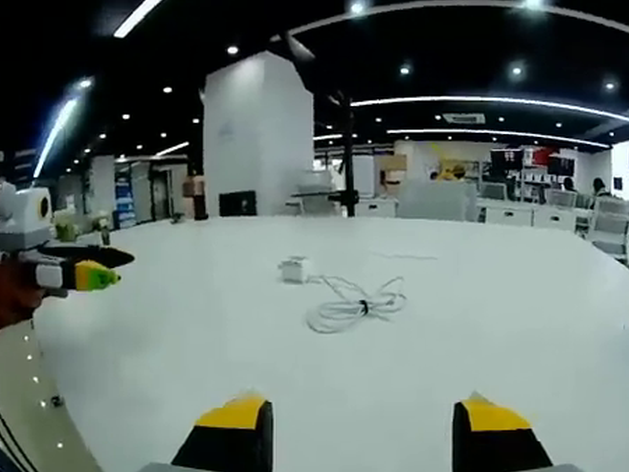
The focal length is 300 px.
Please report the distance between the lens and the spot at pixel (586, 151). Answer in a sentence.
The camera is separated from the spot at pixel (586, 151) by 13.7 ft.

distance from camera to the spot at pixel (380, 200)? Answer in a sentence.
The scene depth at the spot at pixel (380, 200) is 8.3 ft.

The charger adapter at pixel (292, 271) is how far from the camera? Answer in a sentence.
The charger adapter at pixel (292, 271) has a depth from the camera of 1.5 ft.

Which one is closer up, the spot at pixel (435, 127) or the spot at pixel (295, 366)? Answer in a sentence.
In the depth comparison of the spot at pixel (435, 127) and the spot at pixel (295, 366), the closer one is the spot at pixel (295, 366).

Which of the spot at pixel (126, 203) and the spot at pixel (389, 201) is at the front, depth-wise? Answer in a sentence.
Looking at the spot at pixel (126, 203) and the spot at pixel (389, 201), what sits nearer the lens is the spot at pixel (389, 201).

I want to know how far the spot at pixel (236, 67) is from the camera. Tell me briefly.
The spot at pixel (236, 67) sits 10.0 ft from the camera.

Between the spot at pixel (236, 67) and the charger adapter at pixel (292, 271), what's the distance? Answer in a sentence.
The charger adapter at pixel (292, 271) lies at a distance from the spot at pixel (236, 67) of about 11.3 ft.

